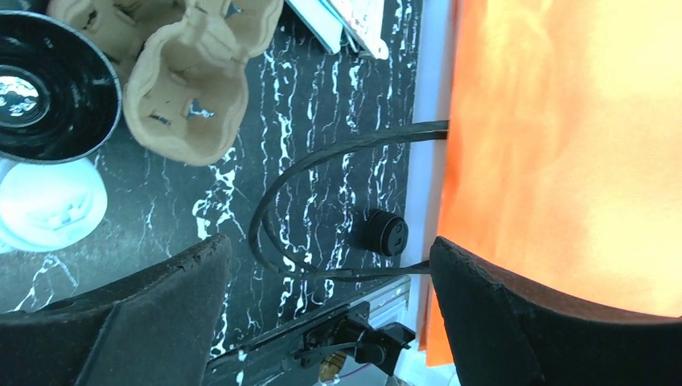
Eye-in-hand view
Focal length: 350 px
From the camera's view, is the claim 'the black cup near column 60, row 86 is not right of the brown pulp cup carrier near column 178, row 48' mistaken?
A) yes B) no
Answer: B
If the brown pulp cup carrier near column 178, row 48 is going to bump into the black cup near column 60, row 86 by moving sideways, it has to move which way in the picture, left or right?
A) left B) right
Answer: A
